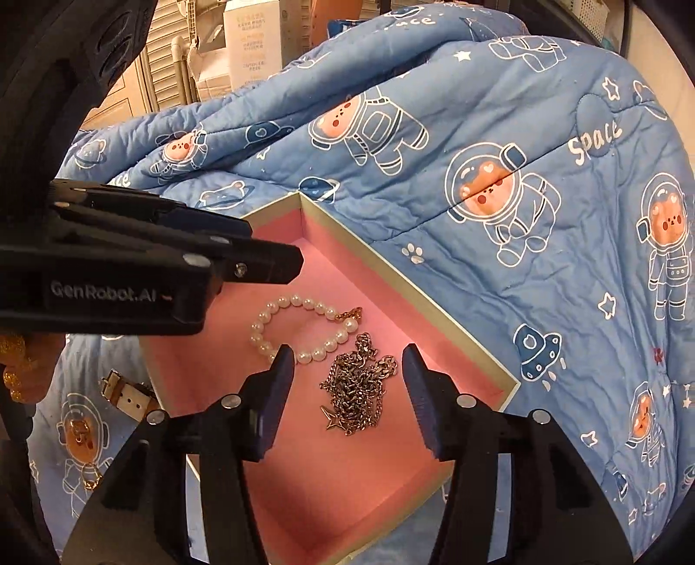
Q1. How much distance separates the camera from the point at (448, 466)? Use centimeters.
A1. 9.6cm.

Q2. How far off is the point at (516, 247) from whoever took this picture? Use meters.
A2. 0.185m.

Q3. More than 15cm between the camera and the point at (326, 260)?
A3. Yes.

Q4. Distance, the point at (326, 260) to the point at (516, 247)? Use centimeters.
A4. 15.8cm.

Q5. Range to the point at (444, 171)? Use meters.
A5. 0.199m.

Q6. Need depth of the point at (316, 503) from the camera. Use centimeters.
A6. 11.3cm.

